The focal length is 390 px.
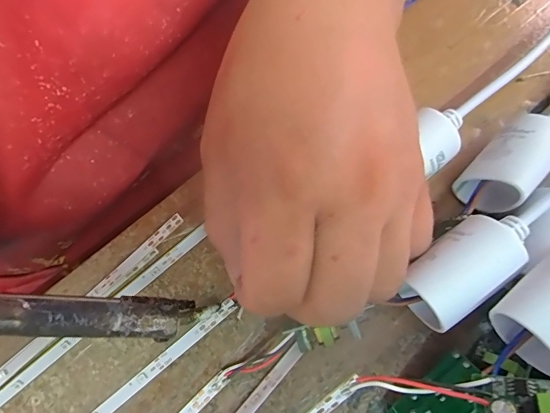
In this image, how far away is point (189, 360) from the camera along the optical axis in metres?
0.171

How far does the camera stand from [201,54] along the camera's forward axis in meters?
0.218

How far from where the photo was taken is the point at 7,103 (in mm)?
148

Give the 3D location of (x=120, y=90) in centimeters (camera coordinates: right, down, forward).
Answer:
(-7.4, -5.5, 18.4)

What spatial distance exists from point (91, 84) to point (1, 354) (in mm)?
129

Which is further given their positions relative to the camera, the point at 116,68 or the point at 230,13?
the point at 230,13

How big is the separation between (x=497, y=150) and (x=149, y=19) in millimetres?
171

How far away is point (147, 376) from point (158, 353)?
11 mm

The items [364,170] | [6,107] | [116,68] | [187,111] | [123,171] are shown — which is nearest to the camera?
[364,170]

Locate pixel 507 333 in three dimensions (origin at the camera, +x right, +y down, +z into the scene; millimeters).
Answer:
(86, 47, 144)

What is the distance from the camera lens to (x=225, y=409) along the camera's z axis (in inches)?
6.49

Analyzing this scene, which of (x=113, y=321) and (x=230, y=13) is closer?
(x=113, y=321)

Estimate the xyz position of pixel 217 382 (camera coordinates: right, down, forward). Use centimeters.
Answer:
(-2.6, 7.8, 16.7)

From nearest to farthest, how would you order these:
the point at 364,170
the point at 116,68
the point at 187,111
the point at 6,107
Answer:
the point at 364,170 < the point at 6,107 < the point at 116,68 < the point at 187,111

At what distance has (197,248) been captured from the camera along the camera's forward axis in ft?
0.610

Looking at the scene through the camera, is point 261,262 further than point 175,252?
No

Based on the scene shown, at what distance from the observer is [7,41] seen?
0.136m

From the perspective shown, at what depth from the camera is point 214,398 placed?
0.166 m

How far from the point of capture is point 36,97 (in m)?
0.150

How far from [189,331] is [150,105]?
0.406 ft

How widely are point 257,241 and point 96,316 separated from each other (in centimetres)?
6.6

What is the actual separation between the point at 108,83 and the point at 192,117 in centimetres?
6.3

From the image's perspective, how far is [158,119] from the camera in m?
0.217
